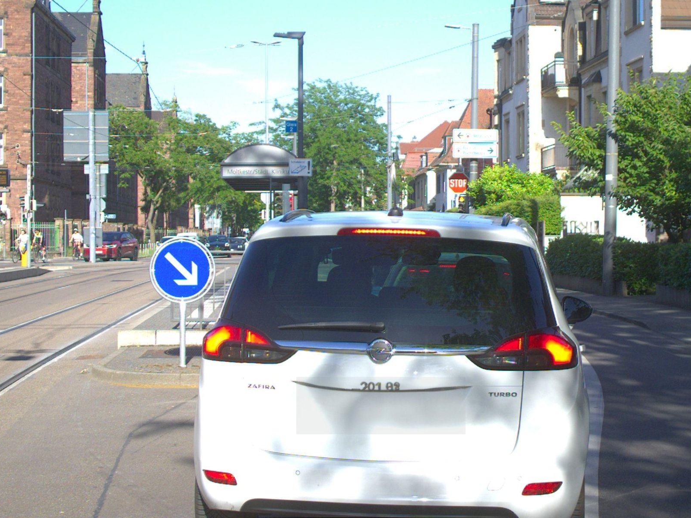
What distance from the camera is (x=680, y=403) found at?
1391cm

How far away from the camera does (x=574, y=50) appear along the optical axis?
66643 mm

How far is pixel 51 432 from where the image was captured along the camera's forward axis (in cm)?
1135

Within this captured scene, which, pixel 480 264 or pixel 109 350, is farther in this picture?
pixel 109 350

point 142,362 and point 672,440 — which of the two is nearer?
point 672,440

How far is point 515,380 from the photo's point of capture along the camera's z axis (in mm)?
6173

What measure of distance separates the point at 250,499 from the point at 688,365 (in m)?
12.5

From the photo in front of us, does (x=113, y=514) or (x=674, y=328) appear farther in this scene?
(x=674, y=328)

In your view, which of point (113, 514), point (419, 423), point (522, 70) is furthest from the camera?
point (522, 70)

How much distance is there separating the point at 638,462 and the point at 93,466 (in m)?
3.74

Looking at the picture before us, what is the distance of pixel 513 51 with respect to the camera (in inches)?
2970

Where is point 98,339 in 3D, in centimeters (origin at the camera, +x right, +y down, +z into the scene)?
(-347, 113, 2080)

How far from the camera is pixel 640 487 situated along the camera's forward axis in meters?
9.27

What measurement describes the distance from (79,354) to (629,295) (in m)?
18.7

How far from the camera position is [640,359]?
18.7 metres

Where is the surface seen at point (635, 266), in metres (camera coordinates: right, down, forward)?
(6.70, 0.18, 34.11)

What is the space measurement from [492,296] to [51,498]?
135 inches

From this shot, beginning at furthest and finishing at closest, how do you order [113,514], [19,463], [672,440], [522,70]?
[522,70]
[672,440]
[19,463]
[113,514]

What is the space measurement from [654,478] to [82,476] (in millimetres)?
3675

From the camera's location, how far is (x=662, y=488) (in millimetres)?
9342

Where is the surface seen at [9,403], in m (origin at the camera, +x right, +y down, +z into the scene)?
(-2.98, 1.28, 13.18)

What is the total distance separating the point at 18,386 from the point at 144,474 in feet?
18.4

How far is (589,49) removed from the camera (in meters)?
65.8
